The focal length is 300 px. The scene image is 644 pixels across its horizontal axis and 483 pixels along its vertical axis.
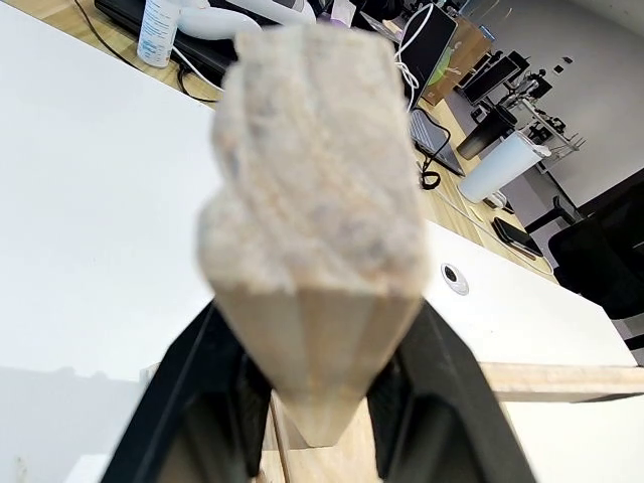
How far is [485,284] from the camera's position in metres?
0.52

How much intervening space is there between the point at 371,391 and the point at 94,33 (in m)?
0.52

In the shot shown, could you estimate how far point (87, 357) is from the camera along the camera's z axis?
0.625 ft

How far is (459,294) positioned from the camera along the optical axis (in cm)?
46.1

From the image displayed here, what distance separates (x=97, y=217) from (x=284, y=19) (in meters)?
0.46

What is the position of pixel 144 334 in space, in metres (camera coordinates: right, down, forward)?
(-0.123, 0.059, 0.214)

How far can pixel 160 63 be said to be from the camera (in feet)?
1.30

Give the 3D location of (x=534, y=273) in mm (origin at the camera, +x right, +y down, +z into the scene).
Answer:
(483, 52, 689)

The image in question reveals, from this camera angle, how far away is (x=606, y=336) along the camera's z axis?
0.68 metres

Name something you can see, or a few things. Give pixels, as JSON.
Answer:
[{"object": "leg", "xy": [311, 220]}]

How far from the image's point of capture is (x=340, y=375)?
0.210ft

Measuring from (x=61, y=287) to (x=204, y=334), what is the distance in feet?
0.67

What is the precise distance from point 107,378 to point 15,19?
0.40 meters

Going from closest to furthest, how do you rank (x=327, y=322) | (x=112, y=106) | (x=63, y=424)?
(x=327, y=322), (x=63, y=424), (x=112, y=106)

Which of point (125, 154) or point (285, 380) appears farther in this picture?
point (125, 154)

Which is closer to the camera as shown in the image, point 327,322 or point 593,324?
point 327,322

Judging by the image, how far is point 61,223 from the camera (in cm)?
22.7

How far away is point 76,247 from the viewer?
22.4 centimetres
